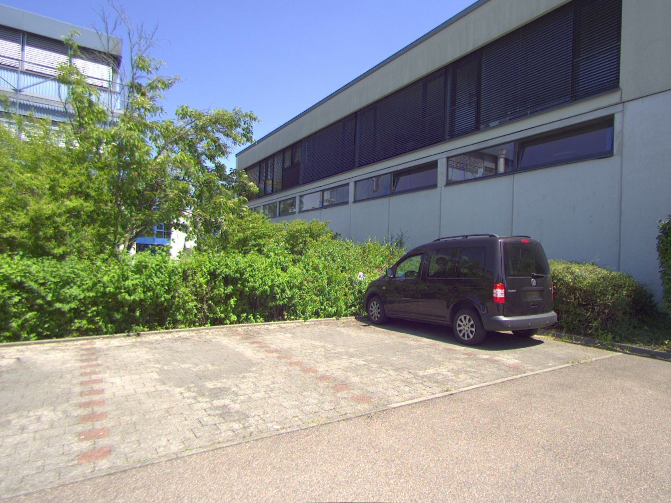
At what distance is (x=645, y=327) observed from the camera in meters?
7.04

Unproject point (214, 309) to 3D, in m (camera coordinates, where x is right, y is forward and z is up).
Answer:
(-2.48, 8.60, -1.15)

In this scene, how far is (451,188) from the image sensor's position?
13706 mm

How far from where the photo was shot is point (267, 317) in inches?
376

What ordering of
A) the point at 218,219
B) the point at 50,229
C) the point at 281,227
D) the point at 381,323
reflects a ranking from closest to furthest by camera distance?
1. the point at 50,229
2. the point at 381,323
3. the point at 218,219
4. the point at 281,227

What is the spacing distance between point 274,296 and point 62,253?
4000 mm

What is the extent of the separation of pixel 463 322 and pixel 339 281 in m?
3.91

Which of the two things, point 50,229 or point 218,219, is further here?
point 218,219

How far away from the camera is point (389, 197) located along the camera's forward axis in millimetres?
16515

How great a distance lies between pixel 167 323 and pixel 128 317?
2.33 feet

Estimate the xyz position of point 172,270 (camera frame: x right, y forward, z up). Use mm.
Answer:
(-3121, 8048, -360)

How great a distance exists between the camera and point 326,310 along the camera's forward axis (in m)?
9.88

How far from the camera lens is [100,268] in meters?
7.48

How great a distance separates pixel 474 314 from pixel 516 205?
19.5 feet

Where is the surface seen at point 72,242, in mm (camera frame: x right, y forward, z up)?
(-5239, 8459, 183)

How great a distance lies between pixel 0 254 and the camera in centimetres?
692

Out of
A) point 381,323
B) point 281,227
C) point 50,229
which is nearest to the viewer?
point 50,229

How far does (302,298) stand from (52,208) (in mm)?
5051

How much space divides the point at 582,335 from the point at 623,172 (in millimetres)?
4302

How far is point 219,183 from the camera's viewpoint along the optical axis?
11.5 meters

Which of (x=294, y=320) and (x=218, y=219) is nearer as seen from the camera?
(x=294, y=320)

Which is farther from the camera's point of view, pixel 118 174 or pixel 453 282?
pixel 118 174

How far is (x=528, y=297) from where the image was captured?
684cm
